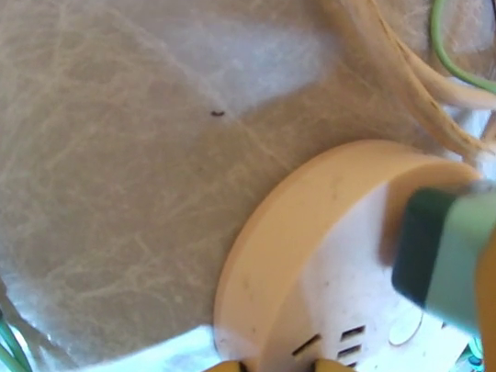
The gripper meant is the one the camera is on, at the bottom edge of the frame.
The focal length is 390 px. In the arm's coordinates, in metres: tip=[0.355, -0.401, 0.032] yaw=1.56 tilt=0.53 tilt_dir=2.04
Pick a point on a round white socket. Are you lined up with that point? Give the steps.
Round white socket: at (312, 251)
Where the gripper would land: (279, 367)
Offset right in the picture: about 0.004 m
Offset up in the picture: about 0.036 m
Picture right, in the arm's axes = (cos(yaw), sin(yaw)) = (cos(1.56), sin(1.56)) = (0.011, 1.000)
Picture up, in the arm's axes = (-sin(yaw), cos(yaw)) = (-1.000, 0.011)
Move = offset right * picture right + offset up * picture up = 0.004 * (0.011, 1.000) + 0.036 * (-1.000, 0.011) = (-0.036, 0.004) m
New position = tip + move = (0.355, -0.401) + (-0.036, 0.004) = (0.319, -0.397) m
Length of the move = sqrt((-0.036)^2 + 0.004^2) = 0.036 m
Lined up (within 0.02 m)? 0.036 >= 0.02, so no
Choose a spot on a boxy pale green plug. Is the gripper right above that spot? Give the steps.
Boxy pale green plug: at (441, 251)
Where the gripper would land: (279, 367)
Offset right in the picture: about 0.022 m
Offset up in the picture: about 0.039 m
Picture right, in the arm's axes = (cos(yaw), sin(yaw)) = (cos(1.56), sin(1.56)) = (0.011, 1.000)
Picture up, in the arm's axes = (-sin(yaw), cos(yaw)) = (-1.000, 0.011)
Move = offset right * picture right + offset up * picture up = 0.022 * (0.011, 1.000) + 0.039 * (-1.000, 0.011) = (-0.039, 0.022) m
New position = tip + move = (0.355, -0.401) + (-0.039, 0.022) = (0.316, -0.379) m
Length of the move = sqrt((-0.039)^2 + 0.022^2) = 0.045 m
Lined up (within 0.02 m)? 0.045 >= 0.02, so no
